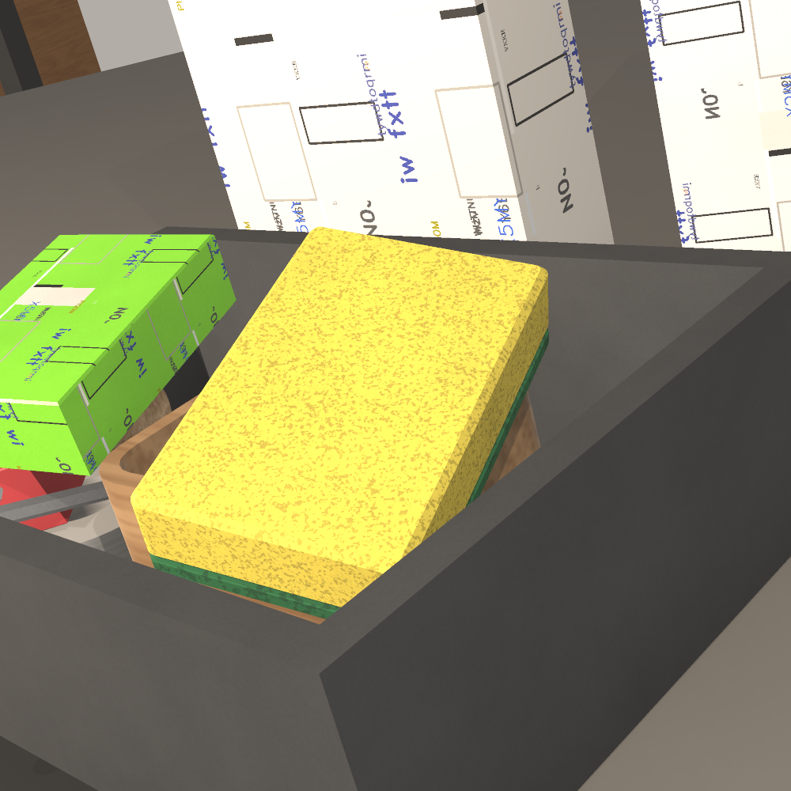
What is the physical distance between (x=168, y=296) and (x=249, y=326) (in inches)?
3.66

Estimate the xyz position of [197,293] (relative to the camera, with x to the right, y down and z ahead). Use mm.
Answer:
(-68, -35, 460)

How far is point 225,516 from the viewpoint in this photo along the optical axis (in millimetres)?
314

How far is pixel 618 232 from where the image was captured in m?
0.656

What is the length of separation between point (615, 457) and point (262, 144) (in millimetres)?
328

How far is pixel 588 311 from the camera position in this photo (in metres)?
0.418

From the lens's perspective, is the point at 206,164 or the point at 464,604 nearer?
the point at 464,604

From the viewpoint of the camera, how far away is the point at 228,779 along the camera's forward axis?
294mm

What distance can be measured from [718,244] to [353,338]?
0.653 feet

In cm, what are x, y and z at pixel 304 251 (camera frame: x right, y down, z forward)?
(-2.6, -4.1, 38.1)

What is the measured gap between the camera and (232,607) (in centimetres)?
27.4

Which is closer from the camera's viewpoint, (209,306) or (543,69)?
(209,306)

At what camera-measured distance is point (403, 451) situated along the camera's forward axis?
323 mm

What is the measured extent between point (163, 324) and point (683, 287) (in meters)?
0.169

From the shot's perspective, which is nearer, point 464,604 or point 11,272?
point 464,604

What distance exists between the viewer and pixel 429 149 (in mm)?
530

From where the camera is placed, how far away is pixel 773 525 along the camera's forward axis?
0.364 meters
